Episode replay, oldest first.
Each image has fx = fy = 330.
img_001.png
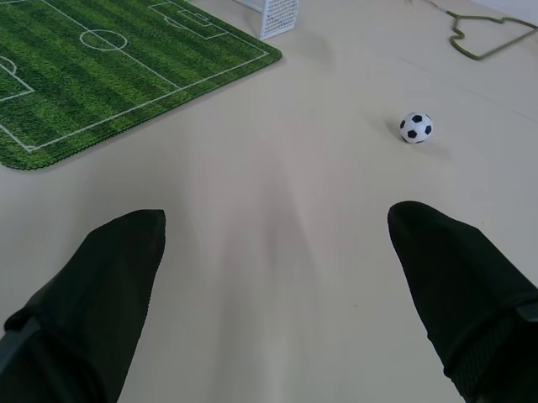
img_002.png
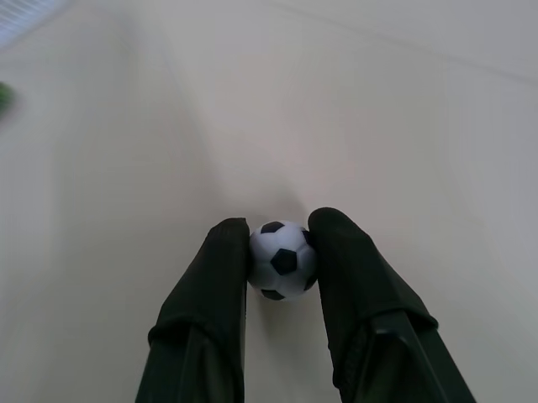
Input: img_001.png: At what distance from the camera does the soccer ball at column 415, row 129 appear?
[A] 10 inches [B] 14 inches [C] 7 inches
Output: A
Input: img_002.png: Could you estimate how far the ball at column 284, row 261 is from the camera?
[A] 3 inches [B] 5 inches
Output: A
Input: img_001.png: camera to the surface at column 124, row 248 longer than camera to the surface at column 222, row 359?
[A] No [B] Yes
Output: A
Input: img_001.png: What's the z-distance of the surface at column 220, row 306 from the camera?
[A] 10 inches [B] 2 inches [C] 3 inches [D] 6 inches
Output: D
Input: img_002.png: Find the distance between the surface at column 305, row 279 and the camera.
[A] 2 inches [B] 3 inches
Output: B
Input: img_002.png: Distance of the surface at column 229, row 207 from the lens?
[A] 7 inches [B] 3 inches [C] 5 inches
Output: C
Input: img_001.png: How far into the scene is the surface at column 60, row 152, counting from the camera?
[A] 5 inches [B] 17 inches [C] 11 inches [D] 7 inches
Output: D
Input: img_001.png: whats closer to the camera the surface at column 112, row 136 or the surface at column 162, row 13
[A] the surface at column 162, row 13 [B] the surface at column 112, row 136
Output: B
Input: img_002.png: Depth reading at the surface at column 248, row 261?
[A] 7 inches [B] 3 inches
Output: B
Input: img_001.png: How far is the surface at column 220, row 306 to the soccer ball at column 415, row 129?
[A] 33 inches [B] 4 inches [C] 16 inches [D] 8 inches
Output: D
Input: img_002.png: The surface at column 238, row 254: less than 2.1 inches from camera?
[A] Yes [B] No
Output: B
